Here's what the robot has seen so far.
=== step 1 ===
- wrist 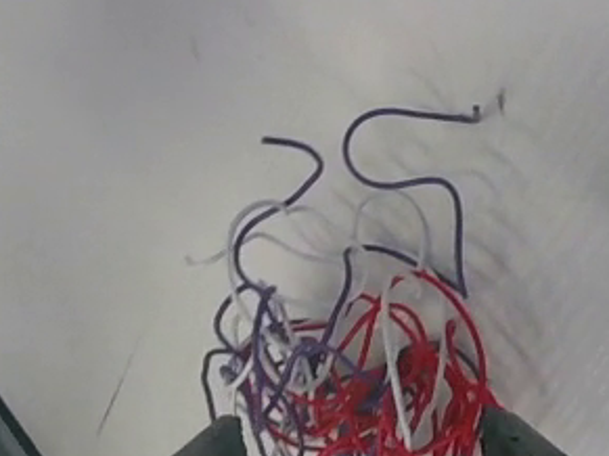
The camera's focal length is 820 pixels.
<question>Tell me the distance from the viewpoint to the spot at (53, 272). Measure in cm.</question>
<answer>roughly 38.8 cm</answer>
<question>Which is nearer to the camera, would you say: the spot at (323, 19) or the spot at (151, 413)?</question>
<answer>the spot at (323, 19)</answer>
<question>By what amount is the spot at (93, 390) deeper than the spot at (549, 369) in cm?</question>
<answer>roughly 14.6 cm</answer>
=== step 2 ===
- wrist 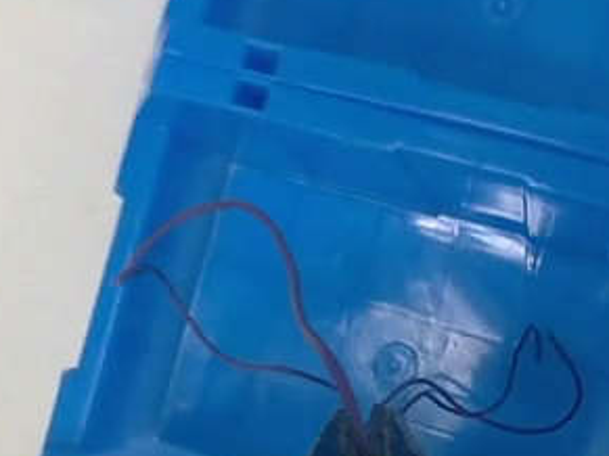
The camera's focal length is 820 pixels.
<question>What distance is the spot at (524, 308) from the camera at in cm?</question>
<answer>roughly 31.6 cm</answer>
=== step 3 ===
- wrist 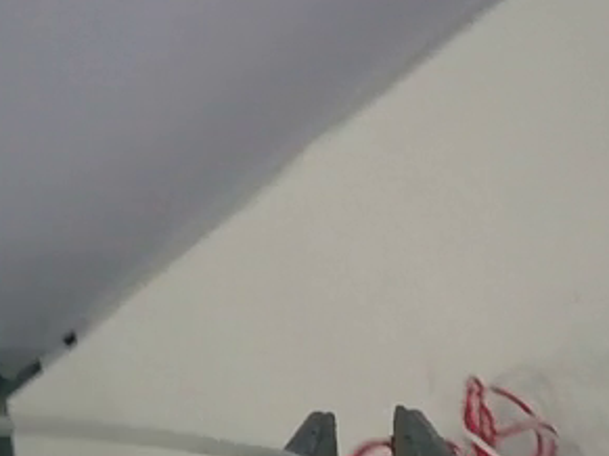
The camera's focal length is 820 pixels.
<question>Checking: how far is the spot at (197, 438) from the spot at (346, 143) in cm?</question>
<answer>roughly 17.2 cm</answer>
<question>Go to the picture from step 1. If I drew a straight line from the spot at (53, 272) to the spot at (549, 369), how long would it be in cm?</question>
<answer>roughly 24.6 cm</answer>
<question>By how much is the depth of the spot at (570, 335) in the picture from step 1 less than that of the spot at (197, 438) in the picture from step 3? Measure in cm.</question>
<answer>15.6 cm</answer>
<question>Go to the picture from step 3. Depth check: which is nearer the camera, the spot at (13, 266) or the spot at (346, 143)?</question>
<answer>the spot at (346, 143)</answer>
